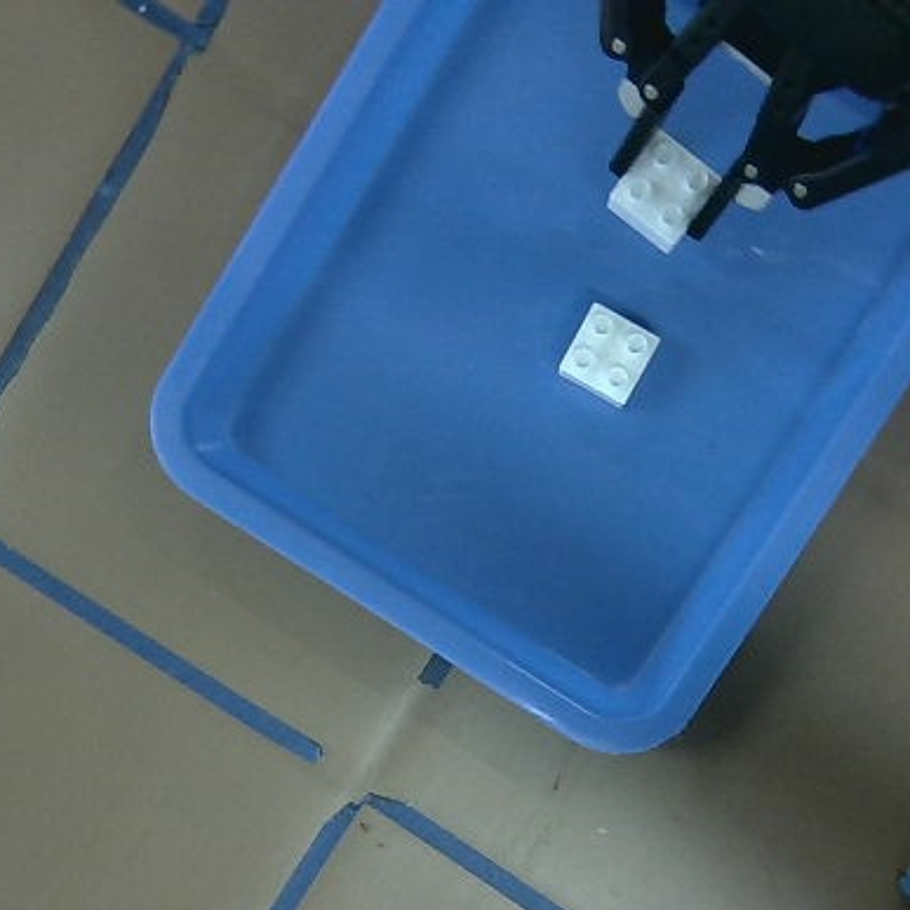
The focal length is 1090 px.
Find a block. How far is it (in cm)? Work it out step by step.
Pixel: (607, 353)
Opposite edges: (589, 388), (628, 321)
Size in the image = √((628 - 589)² + (388 - 321)²) = 78 px
True size ≈ 3.3 cm
Distance = focal length · true size / size in the image = 1090 · 3.3 / 78 = 46.1 cm
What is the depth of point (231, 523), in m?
0.495
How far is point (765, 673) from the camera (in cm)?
48.4
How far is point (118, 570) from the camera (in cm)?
49.8
